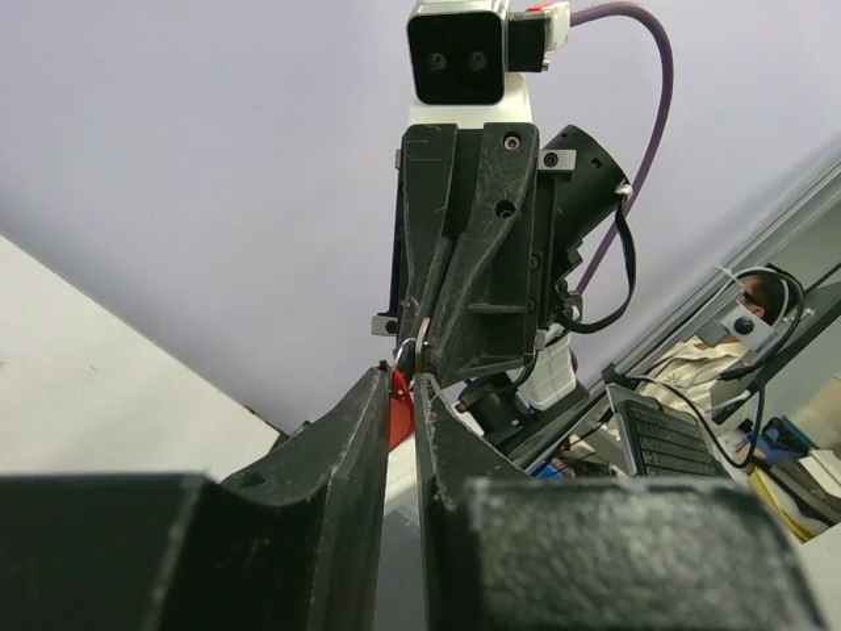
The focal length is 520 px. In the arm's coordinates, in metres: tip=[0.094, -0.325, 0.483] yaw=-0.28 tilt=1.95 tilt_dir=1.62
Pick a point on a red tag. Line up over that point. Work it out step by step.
Red tag: at (401, 397)
Going straight down, the gripper lands at: (398, 382)
Gap right in the image ~ 0.004 m
Gap up in the image ~ 0.001 m
Image right, in the arm's axes = (cos(yaw), sin(yaw)) = (cos(-0.28), sin(-0.28)) = (0.961, -0.276)
Image up, in the arm's axes = (-sin(yaw), cos(yaw)) = (0.276, 0.961)
Move = gap right * image right + gap up * image up = 0.004 * (0.961, -0.276) + 0.001 * (0.276, 0.961) = (0.004, 0.000) m
Goal = tip + move = (0.094, -0.325) + (0.004, 0.000) = (0.098, -0.325) m
Distance to move = sqrt(0.004**2 + 0.000**2) = 0.004 m
Lined up before moving (within 0.02 m)? 0.004 < 0.02, so yes
